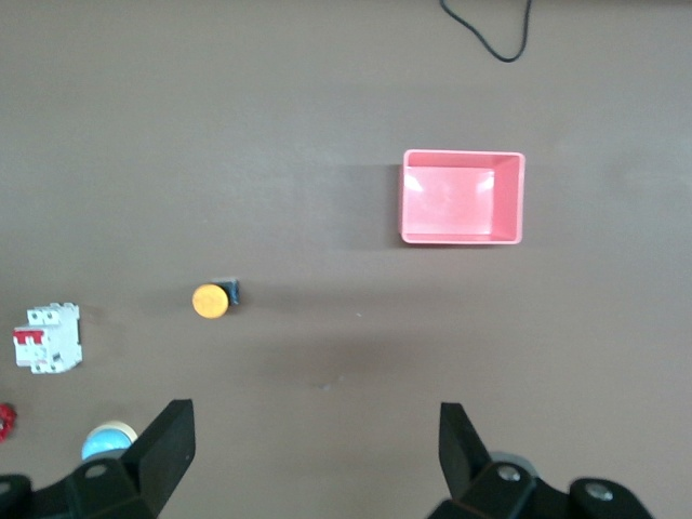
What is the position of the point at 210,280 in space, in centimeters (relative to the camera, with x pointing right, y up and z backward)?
(-18.3, -2.6, -55.2)

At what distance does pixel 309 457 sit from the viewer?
0.582m

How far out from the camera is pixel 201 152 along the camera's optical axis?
0.538 meters

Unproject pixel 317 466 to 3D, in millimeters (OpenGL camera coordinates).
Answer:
(-44, -288, -584)

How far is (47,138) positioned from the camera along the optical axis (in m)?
0.524

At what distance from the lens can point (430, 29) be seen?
54.5 cm

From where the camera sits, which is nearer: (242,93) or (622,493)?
(622,493)

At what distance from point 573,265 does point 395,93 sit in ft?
1.127

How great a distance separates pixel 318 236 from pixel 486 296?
246 millimetres

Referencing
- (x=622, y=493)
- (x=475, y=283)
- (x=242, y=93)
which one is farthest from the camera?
(x=475, y=283)

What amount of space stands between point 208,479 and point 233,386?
0.453 ft

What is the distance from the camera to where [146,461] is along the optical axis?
11.5 cm

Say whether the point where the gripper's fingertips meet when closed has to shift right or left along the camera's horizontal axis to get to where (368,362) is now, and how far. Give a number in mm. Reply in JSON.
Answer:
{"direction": "right", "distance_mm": 37}

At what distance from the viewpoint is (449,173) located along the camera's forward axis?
560 mm

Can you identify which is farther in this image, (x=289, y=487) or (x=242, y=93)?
(x=289, y=487)

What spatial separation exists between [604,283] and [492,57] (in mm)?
351

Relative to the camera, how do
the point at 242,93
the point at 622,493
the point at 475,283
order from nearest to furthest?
the point at 622,493
the point at 242,93
the point at 475,283

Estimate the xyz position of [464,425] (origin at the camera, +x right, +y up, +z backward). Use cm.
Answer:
(3.6, -5.1, -12.9)

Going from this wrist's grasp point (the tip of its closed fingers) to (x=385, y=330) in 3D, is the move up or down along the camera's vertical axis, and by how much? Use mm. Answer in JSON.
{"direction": "down", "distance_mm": 35}

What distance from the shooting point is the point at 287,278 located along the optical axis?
55.8 centimetres

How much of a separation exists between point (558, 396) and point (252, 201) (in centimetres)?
51.1

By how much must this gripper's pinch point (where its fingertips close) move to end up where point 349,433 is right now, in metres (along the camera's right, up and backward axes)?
(0.012, -0.180, -0.419)

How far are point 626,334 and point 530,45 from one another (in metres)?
0.428

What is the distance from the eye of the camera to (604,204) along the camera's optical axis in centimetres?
58.1

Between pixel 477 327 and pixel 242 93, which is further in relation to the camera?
pixel 477 327

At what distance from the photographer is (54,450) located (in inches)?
21.95

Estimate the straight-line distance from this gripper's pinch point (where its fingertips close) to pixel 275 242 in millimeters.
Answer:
408
